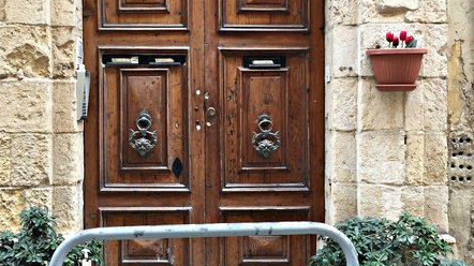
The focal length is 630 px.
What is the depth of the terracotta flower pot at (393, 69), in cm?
386.3
